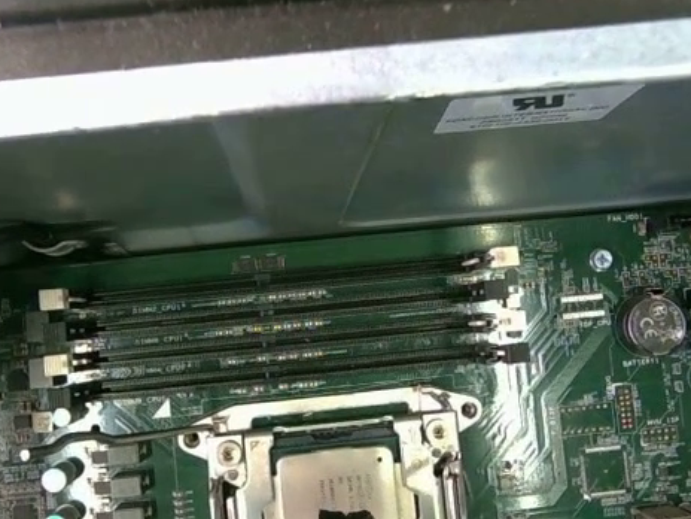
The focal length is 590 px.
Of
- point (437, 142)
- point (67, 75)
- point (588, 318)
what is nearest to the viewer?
point (67, 75)

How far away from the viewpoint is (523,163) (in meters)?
0.137

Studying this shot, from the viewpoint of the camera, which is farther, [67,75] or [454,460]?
[454,460]

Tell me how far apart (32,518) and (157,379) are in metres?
0.062

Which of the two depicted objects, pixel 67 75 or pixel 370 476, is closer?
pixel 67 75

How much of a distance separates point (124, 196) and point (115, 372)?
3.03 inches

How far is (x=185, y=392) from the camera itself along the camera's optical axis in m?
0.193

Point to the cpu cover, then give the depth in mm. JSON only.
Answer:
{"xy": [326, 434], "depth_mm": 192}

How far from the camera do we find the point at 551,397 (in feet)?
0.668

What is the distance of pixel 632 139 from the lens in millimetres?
127

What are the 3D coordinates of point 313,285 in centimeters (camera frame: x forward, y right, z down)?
(20.0, -1.1, 0.9)

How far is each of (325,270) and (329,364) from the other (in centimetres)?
3.2

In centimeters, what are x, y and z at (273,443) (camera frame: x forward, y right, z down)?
(18.8, -2.4, 6.0)

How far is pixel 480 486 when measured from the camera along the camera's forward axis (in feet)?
0.650

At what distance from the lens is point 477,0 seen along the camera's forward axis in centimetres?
5.6

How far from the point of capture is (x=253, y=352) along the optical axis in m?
0.196

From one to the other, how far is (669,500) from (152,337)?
0.186m

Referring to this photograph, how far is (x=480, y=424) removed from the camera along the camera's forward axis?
7.89 inches
